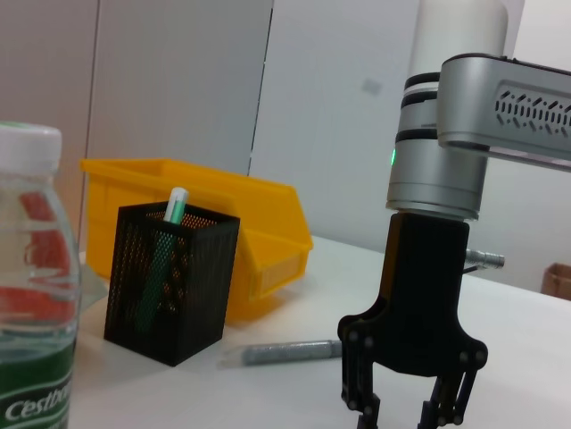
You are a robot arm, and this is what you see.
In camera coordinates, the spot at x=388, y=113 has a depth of 0.919 m.
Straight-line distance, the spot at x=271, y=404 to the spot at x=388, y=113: 0.642 m.
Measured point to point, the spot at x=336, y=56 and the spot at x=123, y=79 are 0.409 m apart.
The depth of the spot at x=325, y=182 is 0.978 m.
